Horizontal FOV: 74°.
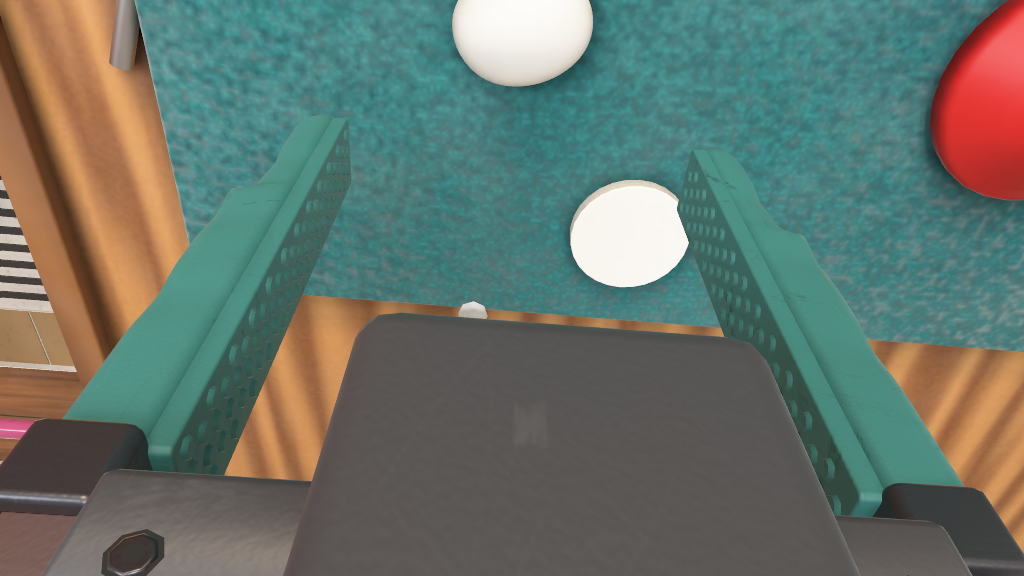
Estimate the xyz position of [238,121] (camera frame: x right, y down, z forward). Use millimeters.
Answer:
(-127, -77, 317)

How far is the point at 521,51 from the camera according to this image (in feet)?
0.904

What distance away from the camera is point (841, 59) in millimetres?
297

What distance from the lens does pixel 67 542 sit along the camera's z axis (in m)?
0.057

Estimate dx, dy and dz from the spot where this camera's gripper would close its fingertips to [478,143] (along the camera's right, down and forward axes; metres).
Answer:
(-0.017, -0.038, 0.156)

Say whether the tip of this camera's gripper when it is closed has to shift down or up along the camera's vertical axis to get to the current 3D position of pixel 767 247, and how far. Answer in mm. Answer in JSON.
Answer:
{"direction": "down", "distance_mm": 22}

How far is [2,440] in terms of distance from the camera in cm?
157.6

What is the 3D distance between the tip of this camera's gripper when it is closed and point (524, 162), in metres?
0.164

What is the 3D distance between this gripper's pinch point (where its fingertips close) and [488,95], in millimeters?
154

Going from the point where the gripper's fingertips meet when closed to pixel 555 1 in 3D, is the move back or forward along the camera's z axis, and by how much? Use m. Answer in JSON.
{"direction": "forward", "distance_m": 0.103}

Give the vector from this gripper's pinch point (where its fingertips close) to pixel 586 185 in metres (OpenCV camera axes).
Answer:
(0.035, -0.020, 0.168)

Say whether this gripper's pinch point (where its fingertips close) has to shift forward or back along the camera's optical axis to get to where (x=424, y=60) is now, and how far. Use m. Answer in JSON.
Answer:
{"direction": "forward", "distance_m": 0.134}

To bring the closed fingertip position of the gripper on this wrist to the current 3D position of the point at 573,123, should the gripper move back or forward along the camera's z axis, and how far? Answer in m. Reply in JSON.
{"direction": "forward", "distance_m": 0.150}

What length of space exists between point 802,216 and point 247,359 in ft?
1.008

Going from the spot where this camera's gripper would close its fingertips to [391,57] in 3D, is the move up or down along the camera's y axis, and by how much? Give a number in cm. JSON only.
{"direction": "up", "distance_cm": 7.1}

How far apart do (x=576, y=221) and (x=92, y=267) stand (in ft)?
0.887

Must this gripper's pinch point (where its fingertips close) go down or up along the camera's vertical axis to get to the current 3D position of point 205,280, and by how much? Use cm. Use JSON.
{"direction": "down", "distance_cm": 2.9}

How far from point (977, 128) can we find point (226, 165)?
0.341 m

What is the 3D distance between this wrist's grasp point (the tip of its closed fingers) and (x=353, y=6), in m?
0.164

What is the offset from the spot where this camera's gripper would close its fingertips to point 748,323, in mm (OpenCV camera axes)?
(40, 36, -47)
